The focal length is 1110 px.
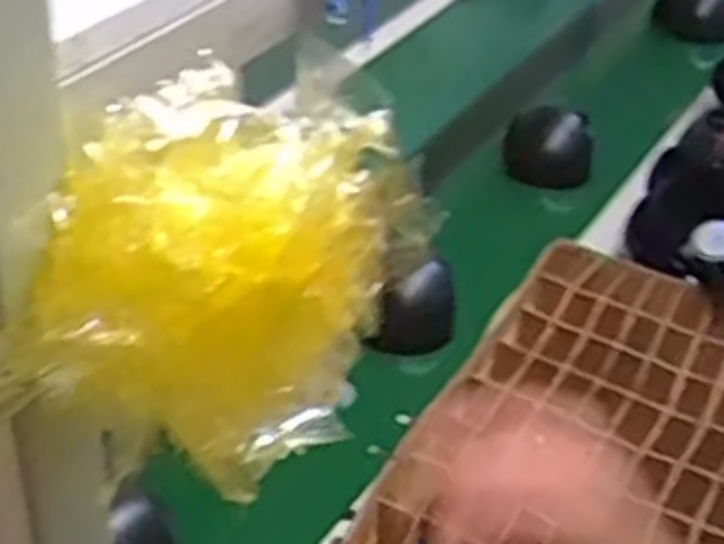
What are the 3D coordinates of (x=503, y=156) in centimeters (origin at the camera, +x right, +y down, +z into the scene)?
(16.7, -13.8, 136.4)

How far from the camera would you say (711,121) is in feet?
4.250

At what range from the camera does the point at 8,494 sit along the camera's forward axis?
433 millimetres

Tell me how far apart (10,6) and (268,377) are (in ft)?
0.466

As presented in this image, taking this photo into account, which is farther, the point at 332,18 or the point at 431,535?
the point at 431,535

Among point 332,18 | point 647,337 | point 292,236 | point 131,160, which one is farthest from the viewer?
point 647,337

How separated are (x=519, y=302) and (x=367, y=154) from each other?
695mm

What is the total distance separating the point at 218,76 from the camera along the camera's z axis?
402 millimetres

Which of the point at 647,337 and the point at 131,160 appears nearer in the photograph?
the point at 131,160

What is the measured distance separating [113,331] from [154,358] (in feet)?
0.052

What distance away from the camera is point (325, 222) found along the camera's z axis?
13.61 inches

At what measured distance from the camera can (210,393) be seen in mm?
357

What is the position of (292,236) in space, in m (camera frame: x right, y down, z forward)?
(-0.021, -0.011, 0.335)

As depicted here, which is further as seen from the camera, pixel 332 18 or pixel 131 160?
pixel 332 18

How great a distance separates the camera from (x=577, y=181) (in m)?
1.314

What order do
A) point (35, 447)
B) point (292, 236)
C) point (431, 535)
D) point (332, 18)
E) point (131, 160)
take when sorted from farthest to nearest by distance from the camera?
point (431, 535)
point (332, 18)
point (35, 447)
point (131, 160)
point (292, 236)

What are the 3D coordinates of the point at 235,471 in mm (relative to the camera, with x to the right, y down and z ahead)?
(-46, 72, 404)

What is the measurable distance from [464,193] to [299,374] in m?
1.081

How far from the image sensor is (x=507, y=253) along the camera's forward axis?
4.730 ft

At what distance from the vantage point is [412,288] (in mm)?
1063

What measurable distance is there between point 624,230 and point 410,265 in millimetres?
855

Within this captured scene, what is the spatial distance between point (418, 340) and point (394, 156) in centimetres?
69.0

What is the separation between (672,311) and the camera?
40.76 inches
